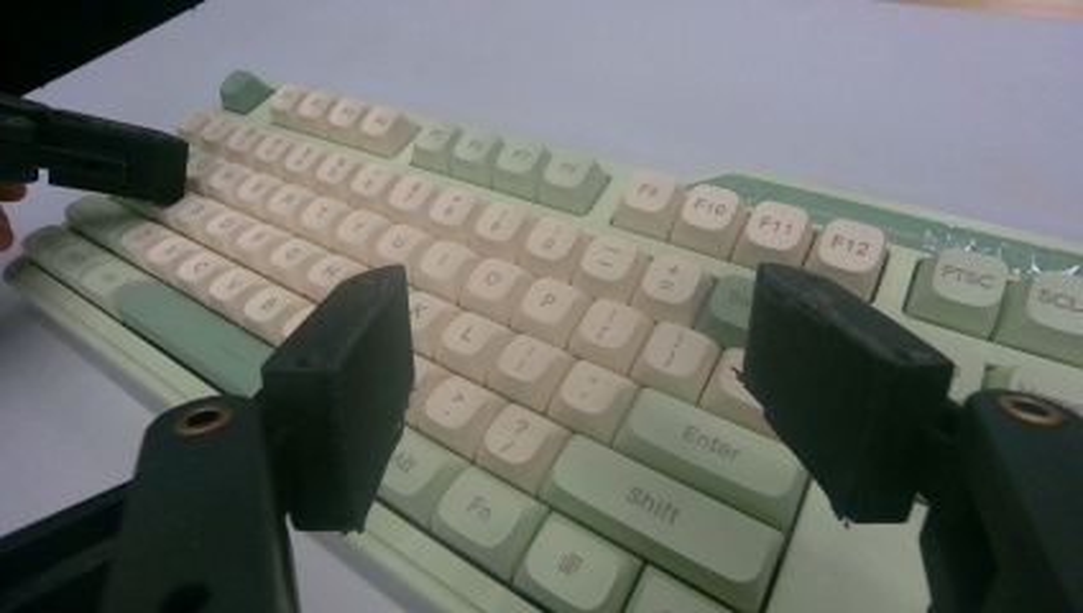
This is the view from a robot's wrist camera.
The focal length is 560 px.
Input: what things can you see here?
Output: a keyboard, dark gripper parts, a pale tabletop
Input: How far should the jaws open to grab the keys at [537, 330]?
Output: 1.7 centimetres
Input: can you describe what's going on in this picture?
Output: a cream and green computer keyboard is sitting on a pale, plain surface. two dark gripper jaws reach in over it from the bottom of the view, and another dark gripper-like part is touching or hovering over the far left side of the keyboard.
